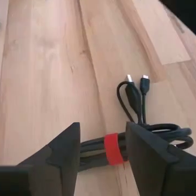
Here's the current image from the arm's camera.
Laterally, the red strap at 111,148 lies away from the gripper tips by 1.2cm right.
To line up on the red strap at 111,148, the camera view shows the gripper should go down.
